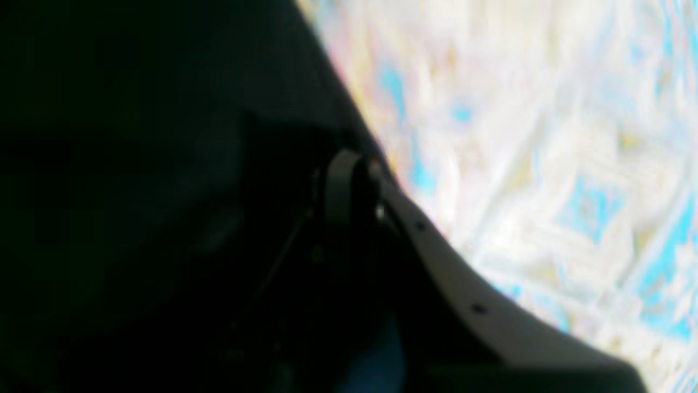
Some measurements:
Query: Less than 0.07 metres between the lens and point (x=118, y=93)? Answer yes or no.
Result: No.
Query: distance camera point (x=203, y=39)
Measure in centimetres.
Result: 9.9 centimetres.
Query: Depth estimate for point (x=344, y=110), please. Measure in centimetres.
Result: 10.8 centimetres.
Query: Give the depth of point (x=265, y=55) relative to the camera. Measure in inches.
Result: 4.1 inches.
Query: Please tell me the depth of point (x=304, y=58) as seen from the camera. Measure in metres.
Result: 0.104 metres.
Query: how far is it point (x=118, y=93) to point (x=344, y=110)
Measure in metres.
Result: 0.073 metres.
